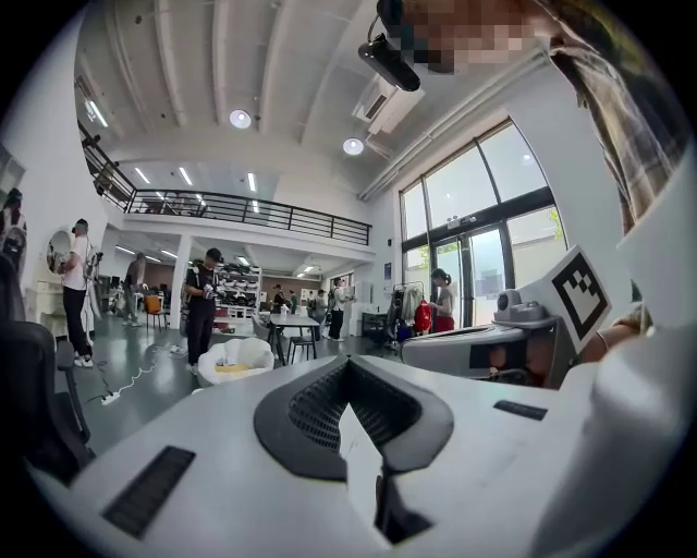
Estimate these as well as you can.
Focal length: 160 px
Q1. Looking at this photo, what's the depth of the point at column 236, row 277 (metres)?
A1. About 3.50 m.

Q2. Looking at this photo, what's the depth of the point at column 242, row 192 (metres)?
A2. About 5.57 m.

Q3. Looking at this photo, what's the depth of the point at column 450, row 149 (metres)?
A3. About 2.80 m.

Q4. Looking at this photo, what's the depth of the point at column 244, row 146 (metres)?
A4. About 3.71 m.

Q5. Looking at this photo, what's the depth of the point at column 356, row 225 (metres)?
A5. About 5.13 m.

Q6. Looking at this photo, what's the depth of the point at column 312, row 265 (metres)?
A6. About 5.63 m.

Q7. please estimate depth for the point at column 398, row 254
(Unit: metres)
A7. I'd estimate 4.22 m.

